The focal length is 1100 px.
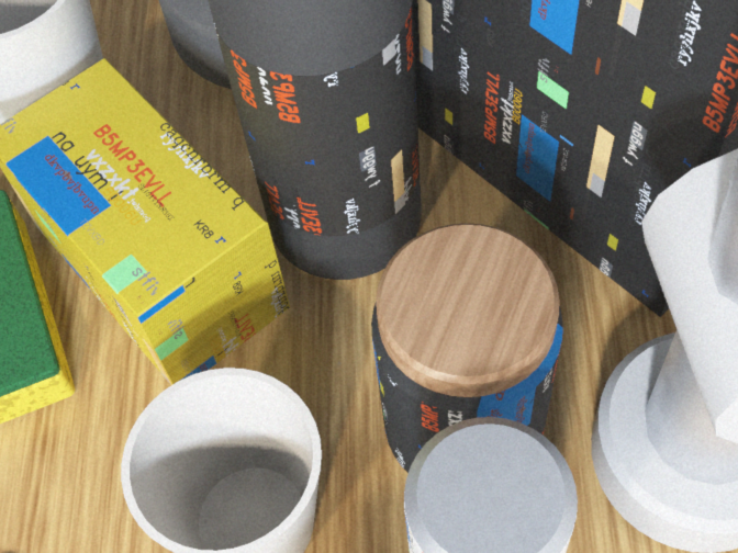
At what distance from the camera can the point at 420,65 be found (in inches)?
20.60

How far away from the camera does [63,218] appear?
1.520 feet

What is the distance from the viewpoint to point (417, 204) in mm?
521

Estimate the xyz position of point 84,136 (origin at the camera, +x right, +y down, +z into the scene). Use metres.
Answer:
(-0.124, -0.061, 0.484)

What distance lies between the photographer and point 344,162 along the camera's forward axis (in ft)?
1.463

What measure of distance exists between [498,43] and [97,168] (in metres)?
0.179

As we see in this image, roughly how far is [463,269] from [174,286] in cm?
12.4

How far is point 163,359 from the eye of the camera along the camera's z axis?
47.4 centimetres

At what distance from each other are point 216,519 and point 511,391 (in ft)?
0.509

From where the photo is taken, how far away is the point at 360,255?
0.510 meters

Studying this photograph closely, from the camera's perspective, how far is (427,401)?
15.28 inches

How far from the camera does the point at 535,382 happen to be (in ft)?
1.275

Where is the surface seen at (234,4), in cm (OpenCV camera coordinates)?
(-4.6, -9.3, 37.7)

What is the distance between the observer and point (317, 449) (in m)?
0.405

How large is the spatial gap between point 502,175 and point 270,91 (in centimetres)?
16.0

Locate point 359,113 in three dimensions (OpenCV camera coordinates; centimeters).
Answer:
(-0.4, -6.3, 42.2)

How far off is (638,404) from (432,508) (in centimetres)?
15.0

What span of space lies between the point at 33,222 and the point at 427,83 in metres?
0.209
